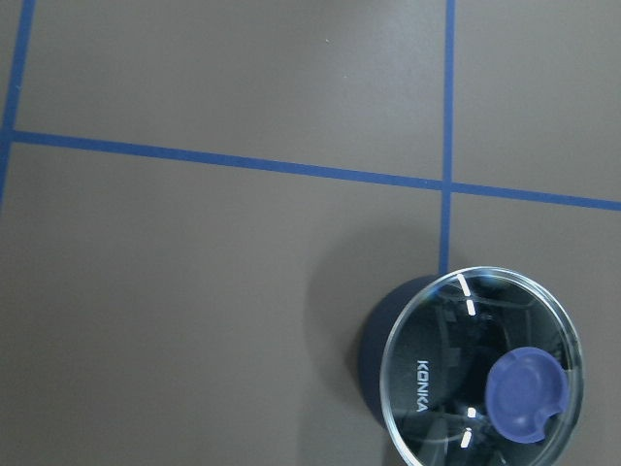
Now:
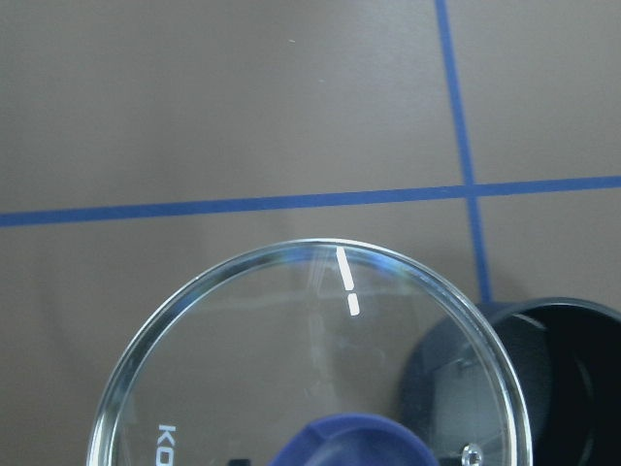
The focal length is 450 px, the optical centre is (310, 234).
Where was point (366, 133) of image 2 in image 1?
[375, 126]
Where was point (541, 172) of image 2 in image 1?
[502, 182]
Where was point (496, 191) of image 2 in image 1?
[466, 191]
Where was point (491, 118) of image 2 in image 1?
[472, 133]
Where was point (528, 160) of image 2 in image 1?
[494, 171]
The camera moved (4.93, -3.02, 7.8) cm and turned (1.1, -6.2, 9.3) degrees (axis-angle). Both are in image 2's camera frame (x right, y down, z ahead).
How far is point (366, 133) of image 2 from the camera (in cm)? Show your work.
Match in image 1: (375, 126)
Lens distortion: small
Corrected for the turn = (375, 126) rotated by (-1.1, 6.2, -9.3) degrees = (407, 120)
Disparity in x = 407 - 366 = 41 px
Pixels from centre = 407 - 310 = 97 px
Depth = (focal length * move right - pixels from centre * move ahead) / disparity = (450 * 4.93 - 97 * 7.8) / 41 = (2218.5 - 756.6) / 41 = 1461.9 / 41 = 35.7 cm
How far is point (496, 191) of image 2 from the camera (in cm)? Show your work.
Match in image 1: (466, 191)
Lens distortion: small
Corrected for the turn = (466, 191) rotated by (-1.1, 6.2, -9.3) degrees = (513, 168)
Disparity in y = 168 - 191 = -23 px
Pixels from centre = 168 - 234 = -66 px
Depth = (focal length * move down - pixels from centre * move ahead) / disparity = (450 * (-3.02) - (-66) * 7.8) / (-23) = (-1359 - (-514.8)) / (-23) = -844.2 / (-23) = 36.7 cm
